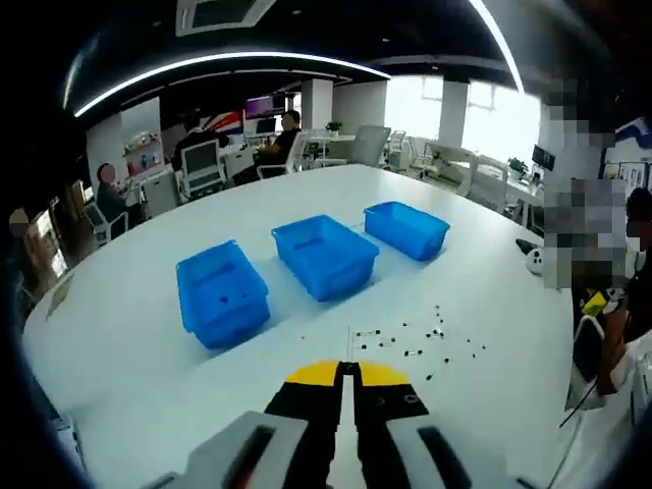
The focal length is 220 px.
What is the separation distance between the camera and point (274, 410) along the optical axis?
60 mm

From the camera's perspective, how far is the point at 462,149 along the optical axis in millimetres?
3220

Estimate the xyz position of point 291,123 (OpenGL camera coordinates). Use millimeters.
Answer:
(-521, 1434, -1820)

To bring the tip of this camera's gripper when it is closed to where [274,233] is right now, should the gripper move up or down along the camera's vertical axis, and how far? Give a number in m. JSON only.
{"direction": "up", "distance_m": 0.106}

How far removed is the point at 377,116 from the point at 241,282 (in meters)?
5.179

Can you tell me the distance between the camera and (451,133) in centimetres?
326.1

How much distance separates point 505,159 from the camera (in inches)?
107.34

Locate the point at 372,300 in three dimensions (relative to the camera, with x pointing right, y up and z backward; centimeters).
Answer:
(4.6, -5.6, -33.1)

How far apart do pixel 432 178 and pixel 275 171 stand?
3.009m

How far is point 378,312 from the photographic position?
0.311m

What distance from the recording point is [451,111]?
3.007 meters

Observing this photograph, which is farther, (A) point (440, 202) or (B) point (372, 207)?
(A) point (440, 202)

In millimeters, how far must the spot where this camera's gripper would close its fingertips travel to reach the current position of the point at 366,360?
143

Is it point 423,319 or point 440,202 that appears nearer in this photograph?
point 423,319

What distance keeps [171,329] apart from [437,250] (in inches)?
20.82

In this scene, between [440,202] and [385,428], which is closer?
[385,428]

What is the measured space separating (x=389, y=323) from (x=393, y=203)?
1.121ft

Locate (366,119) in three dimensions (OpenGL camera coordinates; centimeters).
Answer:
(56.4, 347.9, -433.2)

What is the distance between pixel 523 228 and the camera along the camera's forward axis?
0.623 m

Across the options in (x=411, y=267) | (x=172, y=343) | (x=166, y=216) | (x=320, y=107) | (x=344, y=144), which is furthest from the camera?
(x=320, y=107)

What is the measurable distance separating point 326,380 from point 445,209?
73.1 centimetres

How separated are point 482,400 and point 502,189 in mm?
1985

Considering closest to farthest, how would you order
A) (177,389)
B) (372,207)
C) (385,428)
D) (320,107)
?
(385,428) → (177,389) → (372,207) → (320,107)

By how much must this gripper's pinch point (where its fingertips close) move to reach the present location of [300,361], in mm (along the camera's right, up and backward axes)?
(-50, -68, -118)

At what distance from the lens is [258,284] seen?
0.919 ft

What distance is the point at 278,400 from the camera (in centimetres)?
6.7

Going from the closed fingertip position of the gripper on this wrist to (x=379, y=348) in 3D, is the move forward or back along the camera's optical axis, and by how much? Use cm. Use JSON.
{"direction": "forward", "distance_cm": 13.5}
